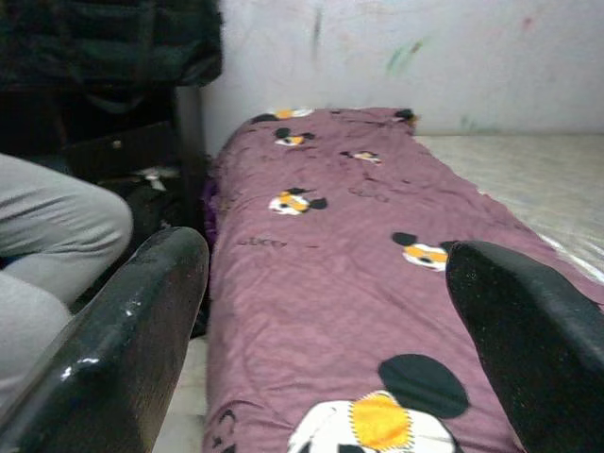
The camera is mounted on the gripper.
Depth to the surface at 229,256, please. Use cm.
76.9 cm
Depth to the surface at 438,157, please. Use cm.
127.9 cm
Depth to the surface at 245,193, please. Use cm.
96.4 cm
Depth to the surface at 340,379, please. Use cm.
50.0 cm
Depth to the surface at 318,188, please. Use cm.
97.9 cm
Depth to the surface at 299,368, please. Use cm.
51.5 cm
